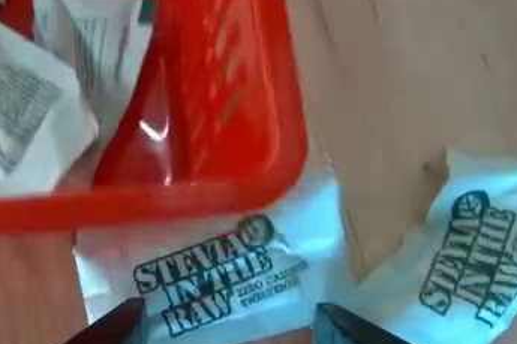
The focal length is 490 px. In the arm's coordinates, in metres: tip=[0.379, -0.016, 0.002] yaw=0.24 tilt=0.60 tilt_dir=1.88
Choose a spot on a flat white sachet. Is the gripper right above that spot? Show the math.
Flat white sachet: pixel (213, 271)
Going straight down, the gripper lands at: (239, 328)
Gap right in the picture: about -0.005 m
Gap up in the picture: about 0.013 m
Picture right, in the arm's axes = (cos(yaw), sin(yaw)) = (cos(0.24), sin(0.24)) = (0.971, 0.238)
Picture up, in the arm's axes = (-sin(yaw), cos(yaw)) = (-0.238, 0.971)
Move = gap right * picture right + gap up * picture up = -0.005 * (0.971, 0.238) + 0.013 * (-0.238, 0.971) = (-0.008, 0.011) m
Target = tip + move = (0.379, -0.016) + (-0.008, 0.011) = (0.371, -0.005) m
Length of the move = sqrt((-0.008)^2 + 0.011^2) = 0.014 m
Lined up (within 0.02 m)? 0.014 < 0.02, so yes
